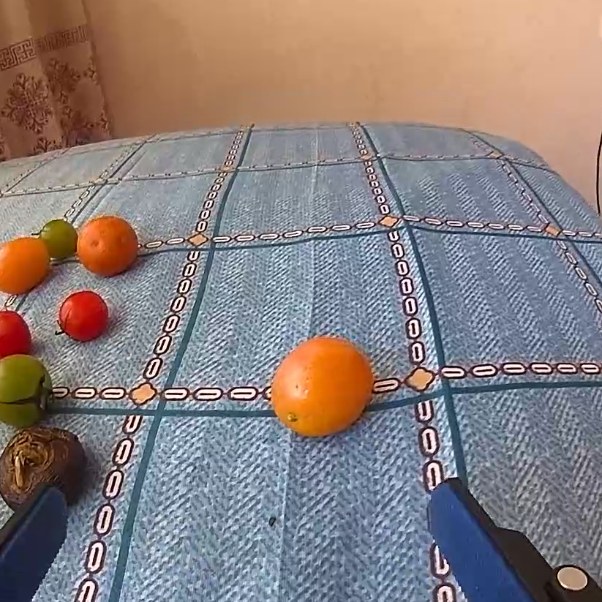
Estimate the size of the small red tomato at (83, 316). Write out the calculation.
Physical size ≈ 2.7 cm
Endpoints: (83, 290), (83, 341)
Size in the image = 341 − 290 = 51 px
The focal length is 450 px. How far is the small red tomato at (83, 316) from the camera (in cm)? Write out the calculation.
Distance = focal length × physical size / size in the image = 450 × 2.7 / 51 = 23.8 cm
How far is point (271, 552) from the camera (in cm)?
14.7
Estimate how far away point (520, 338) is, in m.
0.194
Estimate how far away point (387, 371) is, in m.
0.198
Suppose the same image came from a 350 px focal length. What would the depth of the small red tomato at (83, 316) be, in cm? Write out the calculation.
Distance = focal length × physical size / size in the image = 350 × 2.7 / 51 = 18.5 cm
